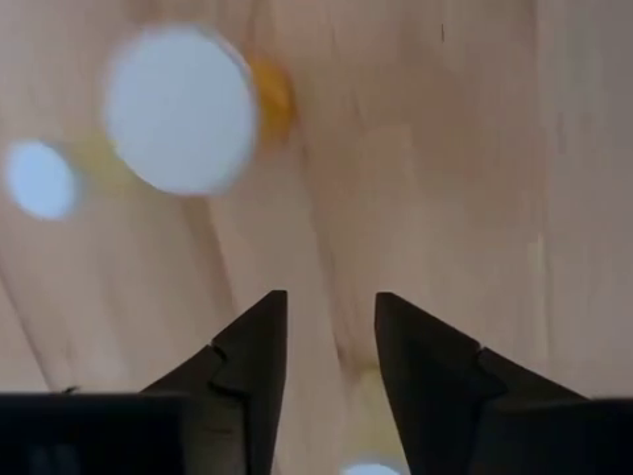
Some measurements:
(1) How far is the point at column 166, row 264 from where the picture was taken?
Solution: 21.9 centimetres
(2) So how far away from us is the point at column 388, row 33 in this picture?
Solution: 17.3 centimetres
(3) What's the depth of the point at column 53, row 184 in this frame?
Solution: 14.3 centimetres
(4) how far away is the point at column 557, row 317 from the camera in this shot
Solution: 20.0 centimetres
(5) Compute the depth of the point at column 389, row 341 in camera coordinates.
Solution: 9.2 centimetres
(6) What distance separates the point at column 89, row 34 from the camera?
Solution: 18.8 centimetres
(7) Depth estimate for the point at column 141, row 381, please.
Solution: 24.6 centimetres
